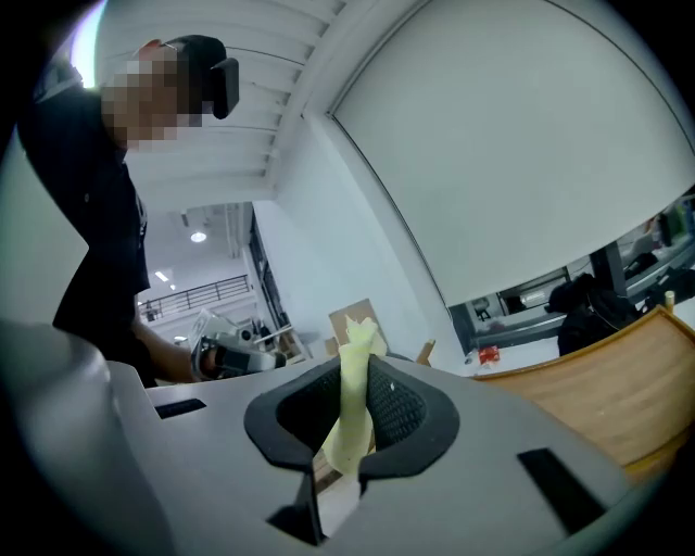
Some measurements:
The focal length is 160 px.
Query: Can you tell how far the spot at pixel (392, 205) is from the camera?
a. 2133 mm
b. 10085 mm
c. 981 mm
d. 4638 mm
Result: c.
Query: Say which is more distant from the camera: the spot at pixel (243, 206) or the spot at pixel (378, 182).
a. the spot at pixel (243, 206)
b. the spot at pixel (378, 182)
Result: a.
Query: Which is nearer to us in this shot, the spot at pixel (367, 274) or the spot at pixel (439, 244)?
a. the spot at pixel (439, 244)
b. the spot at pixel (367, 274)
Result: a.
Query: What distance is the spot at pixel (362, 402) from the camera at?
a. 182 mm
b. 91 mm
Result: b.
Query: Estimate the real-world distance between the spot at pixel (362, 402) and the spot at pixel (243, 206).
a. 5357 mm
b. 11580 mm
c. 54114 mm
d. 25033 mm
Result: a.
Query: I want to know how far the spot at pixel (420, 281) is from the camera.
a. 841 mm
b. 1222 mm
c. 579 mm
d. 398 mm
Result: a.
